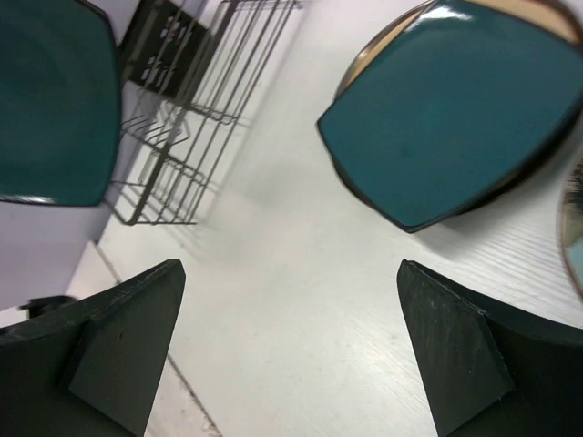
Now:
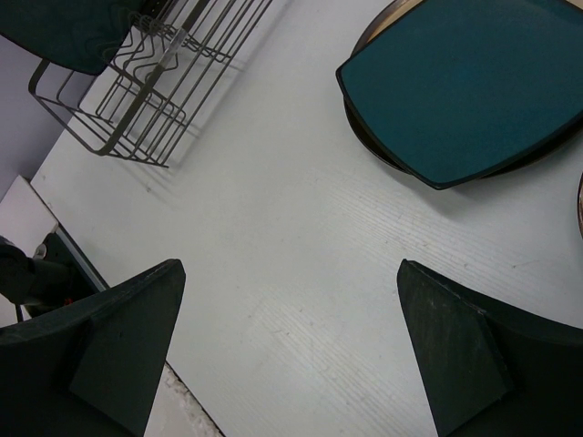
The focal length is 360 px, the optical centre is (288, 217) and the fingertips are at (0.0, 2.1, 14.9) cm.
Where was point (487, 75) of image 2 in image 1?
[456, 106]
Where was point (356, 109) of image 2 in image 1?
[337, 158]
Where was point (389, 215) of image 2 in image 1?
[384, 256]
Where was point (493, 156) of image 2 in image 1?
[464, 190]
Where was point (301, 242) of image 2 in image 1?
[307, 288]
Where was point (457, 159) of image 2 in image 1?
[429, 199]
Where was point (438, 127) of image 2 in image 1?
[412, 167]
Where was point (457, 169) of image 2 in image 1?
[429, 209]
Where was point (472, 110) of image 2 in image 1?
[443, 145]
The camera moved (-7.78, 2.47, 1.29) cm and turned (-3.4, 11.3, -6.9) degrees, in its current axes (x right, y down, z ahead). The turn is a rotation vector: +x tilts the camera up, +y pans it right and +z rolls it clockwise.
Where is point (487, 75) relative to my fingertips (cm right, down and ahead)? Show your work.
Same point in image 1: (456, 106)
Lens distortion: small
With the camera's turn undone = (456, 106) rotated by (3.4, -11.3, 6.9) degrees = (391, 107)
Parallax in x = 391 - 487 = -96 px
Pixels from centre = 391 - 288 = 103 px
Depth = (focal length * move right - pixels from centre * move ahead) / parallax = (360 * (-7.78) - 103 * 1.29) / (-96) = (-2800.8 - 132.87) / (-96) = -2933.67 / (-96) = 30.6 cm
Right of the camera: about 17.2 cm
Down from the camera: about -12.2 cm
From the fingertips = (right, down, depth) - fingertips = (17.2, -12.2, 30.6) - (0.0, 2.1, 14.9) = (17.2, -14.3, 15.7) cm
Would the fingertips close on that exact spot? no
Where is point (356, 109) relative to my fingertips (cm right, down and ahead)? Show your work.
Same point in image 1: (337, 158)
Lens distortion: small
With the camera's turn undone = (337, 158) rotated by (3.4, -11.3, 6.9) degrees = (274, 139)
Parallax in x = 274 - 356 = -82 px
Pixels from centre = 274 - 288 = -14 px
Depth = (focal length * move right - pixels from centre * move ahead) / parallax = (360 * (-7.78) - (-14) * 1.29) / (-82) = (-2800.8 - (-18.06)) / (-82) = -2782.74 / (-82) = 33.9 cm
Right of the camera = (x - centre x) * depth / focal length = (356 - 288) * 33.9 / 360 = 6.4 cm
Down from the camera = (y - centre y) * depth / focal length = (109 - 217) * 33.9 / 360 = -10.2 cm
From the fingertips = (right, down, depth) - fingertips = (6.4, -10.2, 33.9) - (0.0, 2.1, 14.9) = (6.4, -12.3, 19.0) cm
Would the fingertips close on that exact spot? no
